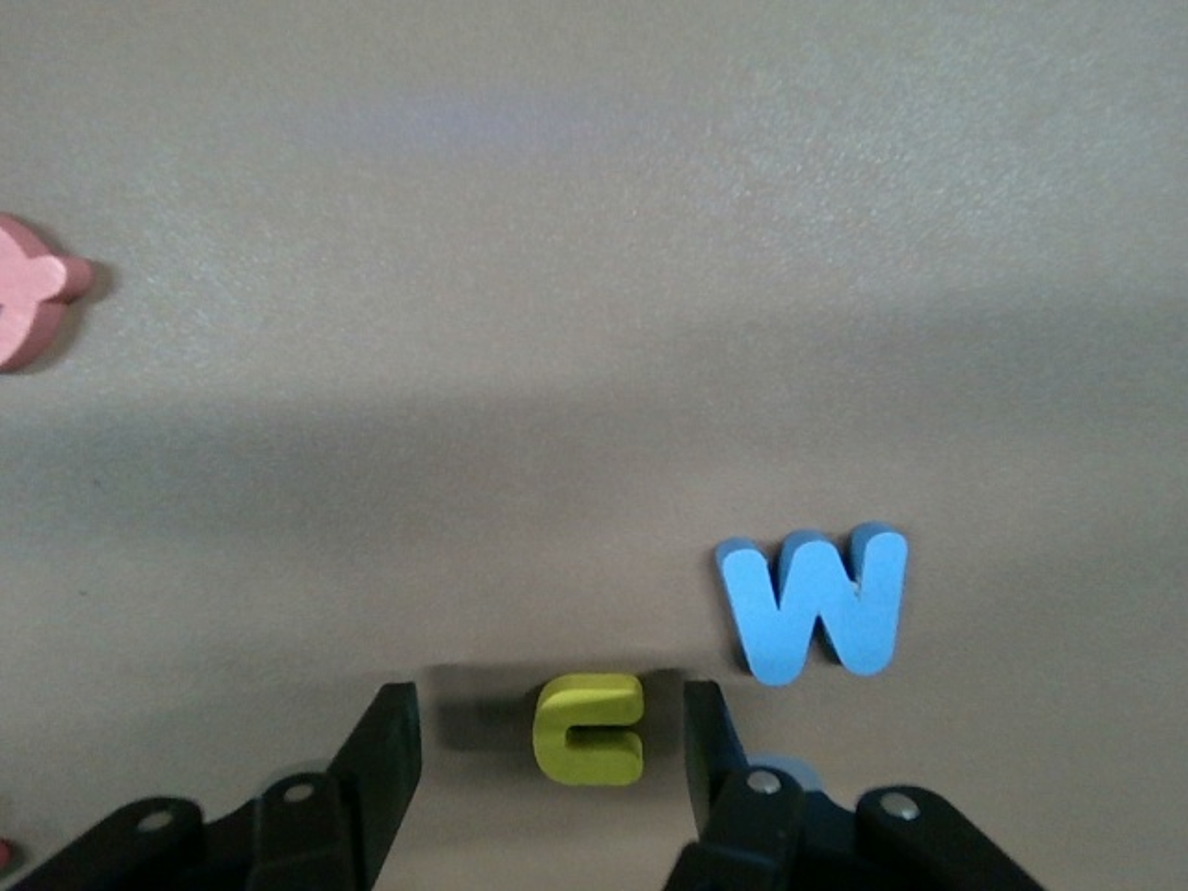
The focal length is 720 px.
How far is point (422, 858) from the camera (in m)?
0.169
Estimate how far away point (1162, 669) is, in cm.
16.1
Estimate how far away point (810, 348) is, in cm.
14.8
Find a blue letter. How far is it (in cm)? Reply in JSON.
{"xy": [856, 611], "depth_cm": 15.1}
